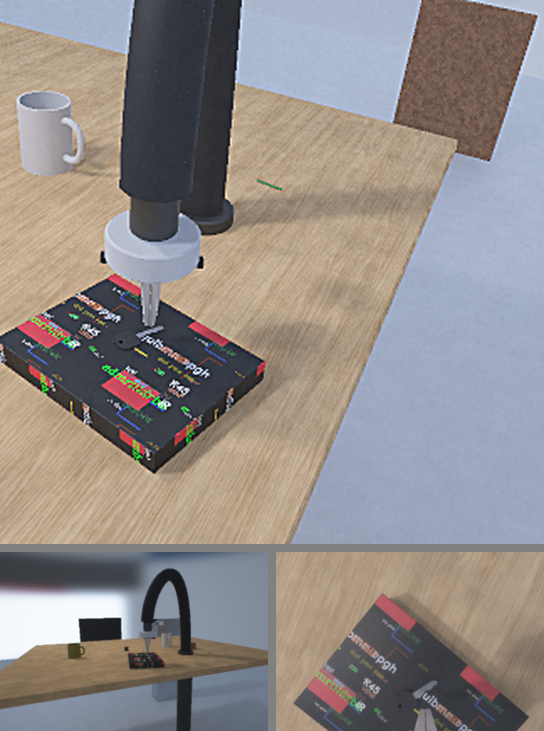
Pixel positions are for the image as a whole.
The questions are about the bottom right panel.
For alignment with the key at [410, 698], would you move the gripper left or right? Left
Up-down offset from the TCP line to the key at [410, 698], per the wrist camera? Up by 0.3 cm
How far in front of the end effector tip, along its axis, is the key at [410, 698]? Approx. 2.0 cm
